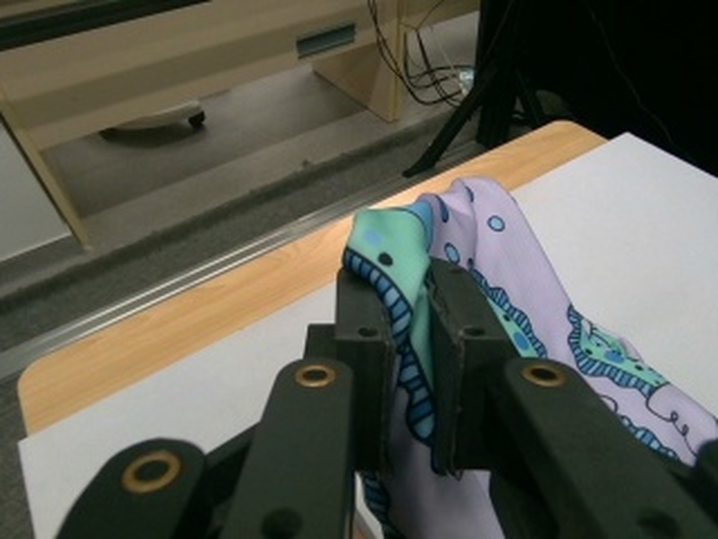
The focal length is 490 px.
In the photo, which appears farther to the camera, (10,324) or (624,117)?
(10,324)

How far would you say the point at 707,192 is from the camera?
1.969 ft

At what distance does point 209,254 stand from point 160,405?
104.3 centimetres

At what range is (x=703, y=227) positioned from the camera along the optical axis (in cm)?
55.7

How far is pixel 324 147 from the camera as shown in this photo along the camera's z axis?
1.761 m

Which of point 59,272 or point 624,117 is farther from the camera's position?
point 59,272

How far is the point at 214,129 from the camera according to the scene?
1859 mm

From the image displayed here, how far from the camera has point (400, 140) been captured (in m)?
1.802

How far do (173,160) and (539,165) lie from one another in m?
1.410

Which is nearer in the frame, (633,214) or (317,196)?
(633,214)

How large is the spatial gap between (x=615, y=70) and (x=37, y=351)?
1.516 m

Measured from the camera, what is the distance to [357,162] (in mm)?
1717

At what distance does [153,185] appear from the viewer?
5.335ft

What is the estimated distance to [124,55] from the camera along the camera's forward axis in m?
1.215

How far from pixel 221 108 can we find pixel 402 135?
0.755 m

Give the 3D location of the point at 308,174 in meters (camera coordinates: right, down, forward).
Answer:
(-0.174, -0.326, 1.662)

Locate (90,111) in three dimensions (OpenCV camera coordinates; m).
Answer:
(-0.701, -0.413, 1.249)

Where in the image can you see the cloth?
[499,279]
